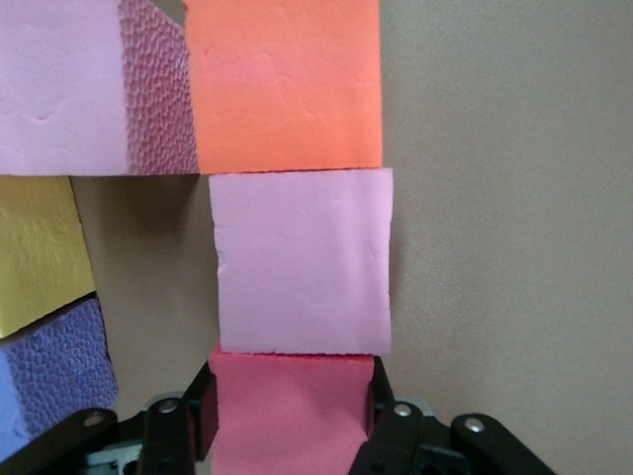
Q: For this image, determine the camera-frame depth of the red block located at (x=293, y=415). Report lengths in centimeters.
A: About 13.5 cm
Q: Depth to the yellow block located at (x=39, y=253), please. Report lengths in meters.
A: About 0.161 m
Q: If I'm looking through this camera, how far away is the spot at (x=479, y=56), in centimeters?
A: About 16.3 cm
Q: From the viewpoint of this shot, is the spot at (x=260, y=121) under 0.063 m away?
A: No
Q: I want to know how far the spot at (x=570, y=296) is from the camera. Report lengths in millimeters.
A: About 179 mm
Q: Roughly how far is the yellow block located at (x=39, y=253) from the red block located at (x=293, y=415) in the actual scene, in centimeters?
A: About 12.6 cm
